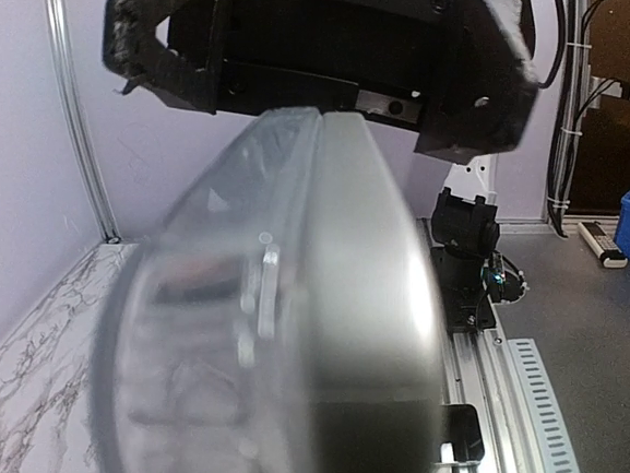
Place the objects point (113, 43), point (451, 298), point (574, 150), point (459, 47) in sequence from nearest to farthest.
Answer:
1. point (113, 43)
2. point (459, 47)
3. point (451, 298)
4. point (574, 150)

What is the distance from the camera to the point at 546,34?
494 millimetres

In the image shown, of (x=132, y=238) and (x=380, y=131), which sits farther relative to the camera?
(x=132, y=238)

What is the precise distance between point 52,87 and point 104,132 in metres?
0.166

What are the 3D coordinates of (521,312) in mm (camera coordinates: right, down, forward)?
(289, 107, 455)

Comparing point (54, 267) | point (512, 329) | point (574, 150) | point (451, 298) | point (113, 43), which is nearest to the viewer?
point (113, 43)

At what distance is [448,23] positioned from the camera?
0.109m

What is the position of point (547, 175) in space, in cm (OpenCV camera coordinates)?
(45.7, -12.3, 62.1)

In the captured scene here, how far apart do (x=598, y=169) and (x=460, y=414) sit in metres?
2.538

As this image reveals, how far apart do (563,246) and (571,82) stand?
304 millimetres

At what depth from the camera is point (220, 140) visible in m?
0.697

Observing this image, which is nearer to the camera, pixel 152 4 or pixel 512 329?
pixel 152 4

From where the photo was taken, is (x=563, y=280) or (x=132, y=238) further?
(x=132, y=238)

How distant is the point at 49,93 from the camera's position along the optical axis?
622mm

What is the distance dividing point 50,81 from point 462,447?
0.959m

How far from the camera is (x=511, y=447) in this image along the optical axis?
29.0 cm

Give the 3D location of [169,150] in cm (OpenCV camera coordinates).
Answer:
(-30.6, -18.1, 72.2)

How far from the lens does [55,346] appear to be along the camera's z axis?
18.59 inches

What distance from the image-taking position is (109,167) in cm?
76.4

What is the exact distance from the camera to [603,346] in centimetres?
36.9

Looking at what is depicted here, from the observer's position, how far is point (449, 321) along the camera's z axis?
451mm

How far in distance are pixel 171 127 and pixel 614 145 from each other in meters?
2.623

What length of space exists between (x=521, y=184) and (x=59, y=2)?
3.485 feet
